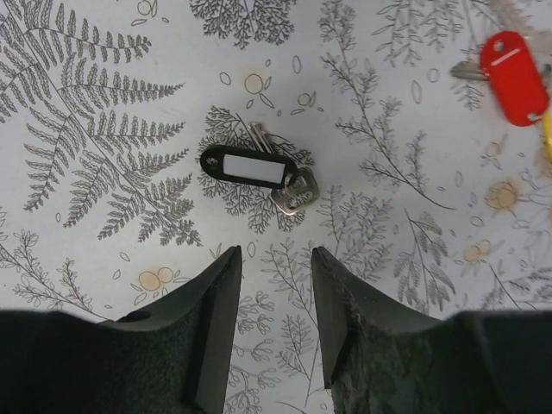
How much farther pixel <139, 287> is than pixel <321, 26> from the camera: 1.4in.
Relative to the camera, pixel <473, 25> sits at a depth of 6.4in.
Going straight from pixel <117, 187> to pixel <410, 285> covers 7.0in.
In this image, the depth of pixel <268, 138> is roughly 6.8in.
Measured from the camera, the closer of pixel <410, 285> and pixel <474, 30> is pixel <474, 30>.
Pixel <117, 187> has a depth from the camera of 6.8in.
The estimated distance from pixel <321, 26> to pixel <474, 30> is 3.0in.
